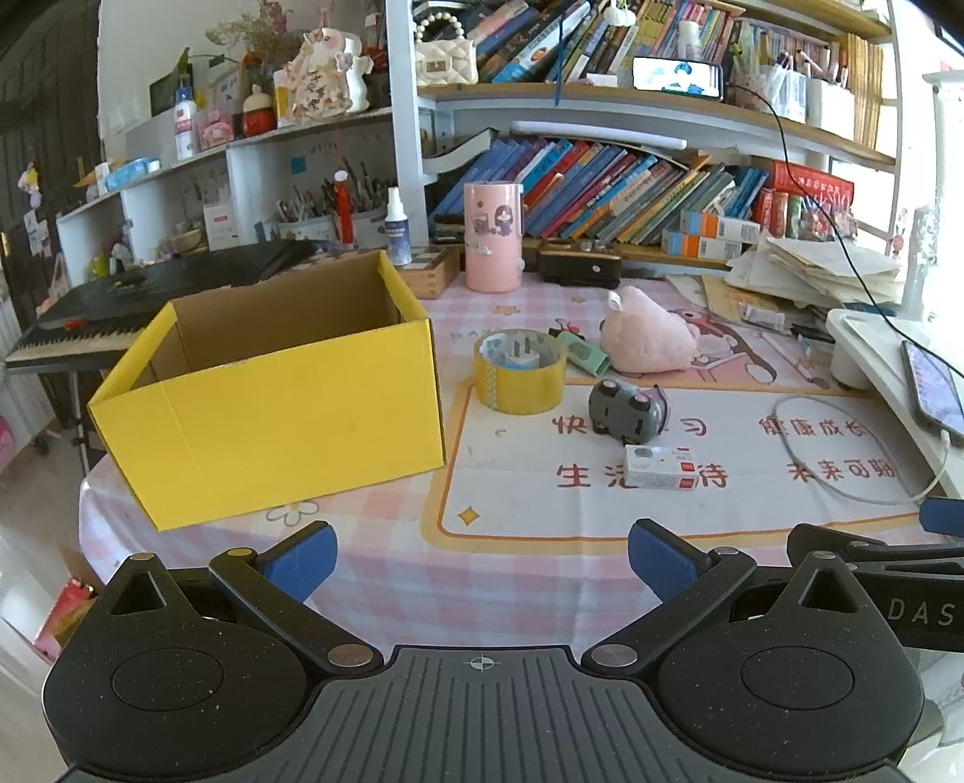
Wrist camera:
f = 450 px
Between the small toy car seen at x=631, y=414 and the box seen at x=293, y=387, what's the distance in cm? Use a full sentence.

The straight-line distance between the small toy car seen at x=631, y=414 and the box seen at x=293, y=387 is 24.1 centimetres.

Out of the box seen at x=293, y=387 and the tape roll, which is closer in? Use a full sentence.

Checking the box seen at x=293, y=387 against the tape roll, the one with less depth is the box.

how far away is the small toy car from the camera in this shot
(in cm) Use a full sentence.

Relative to the camera, the small toy car sits at a depth of 33.2 centimetres.

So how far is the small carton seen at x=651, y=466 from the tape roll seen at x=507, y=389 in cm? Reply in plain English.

Straight-line distance, the small carton seen at x=651, y=466 to the tape roll seen at x=507, y=389: 13.7 centimetres.

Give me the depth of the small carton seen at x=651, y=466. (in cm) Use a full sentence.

From the look of it, the small carton seen at x=651, y=466 is 30.2 centimetres from the camera.

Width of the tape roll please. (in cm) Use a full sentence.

The true width of the tape roll is 7.7 centimetres.

